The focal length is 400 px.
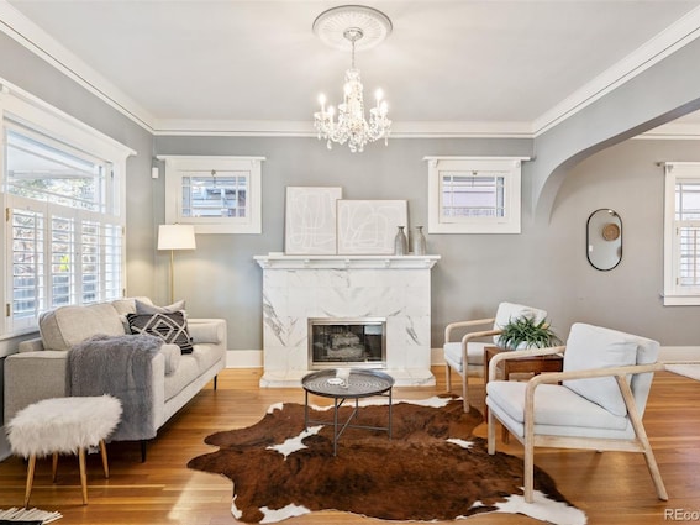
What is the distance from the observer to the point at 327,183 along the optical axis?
186 inches

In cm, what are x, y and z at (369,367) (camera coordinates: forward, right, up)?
(441, 22, -117)

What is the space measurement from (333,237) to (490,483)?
302cm

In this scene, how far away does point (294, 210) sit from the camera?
183 inches

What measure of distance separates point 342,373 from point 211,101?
302 cm

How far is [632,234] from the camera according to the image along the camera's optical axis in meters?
4.84

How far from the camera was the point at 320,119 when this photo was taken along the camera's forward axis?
2.92 metres

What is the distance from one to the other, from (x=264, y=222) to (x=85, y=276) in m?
1.90

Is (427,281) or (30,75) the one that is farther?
(427,281)

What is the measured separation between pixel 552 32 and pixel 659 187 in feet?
10.5

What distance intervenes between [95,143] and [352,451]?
11.1 ft

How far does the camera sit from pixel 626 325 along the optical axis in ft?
16.0

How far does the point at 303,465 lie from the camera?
2.43 m

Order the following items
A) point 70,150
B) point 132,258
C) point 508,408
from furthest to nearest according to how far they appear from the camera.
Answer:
1. point 132,258
2. point 70,150
3. point 508,408

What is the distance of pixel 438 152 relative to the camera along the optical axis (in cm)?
477

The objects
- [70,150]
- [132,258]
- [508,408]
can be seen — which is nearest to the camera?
[508,408]

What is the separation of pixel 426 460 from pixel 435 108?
11.1ft

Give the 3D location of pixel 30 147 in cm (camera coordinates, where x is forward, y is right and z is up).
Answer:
(289, -234, 84)

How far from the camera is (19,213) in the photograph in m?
2.66

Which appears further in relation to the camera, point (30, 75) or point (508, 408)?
point (30, 75)

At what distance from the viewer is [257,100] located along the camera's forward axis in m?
3.99

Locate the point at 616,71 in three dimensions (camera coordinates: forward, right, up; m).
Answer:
(3.27, 2.20, 1.58)

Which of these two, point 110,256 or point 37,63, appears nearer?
point 37,63
